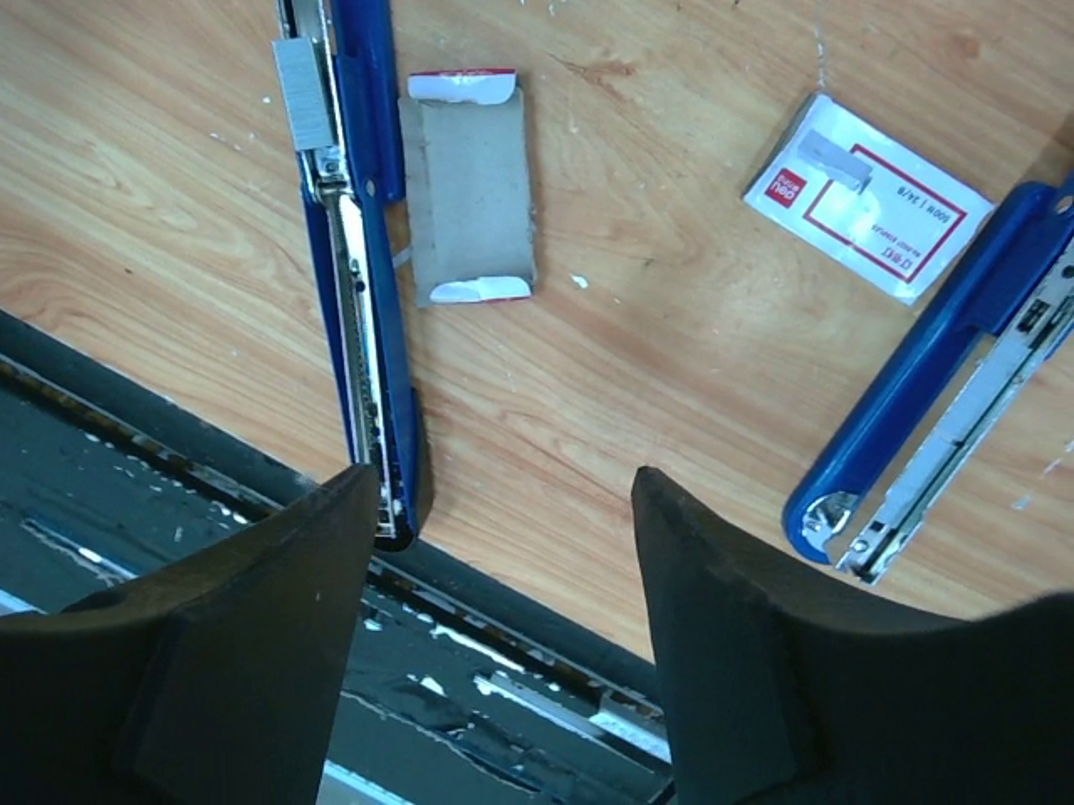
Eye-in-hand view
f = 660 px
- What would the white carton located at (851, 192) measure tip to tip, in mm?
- 68 mm or so.
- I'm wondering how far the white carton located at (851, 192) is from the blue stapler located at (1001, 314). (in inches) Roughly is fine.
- Looks like 2 in.
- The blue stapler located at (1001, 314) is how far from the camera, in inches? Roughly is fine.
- About 8 in.
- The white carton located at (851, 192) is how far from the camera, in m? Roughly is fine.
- Estimated at 0.21 m.
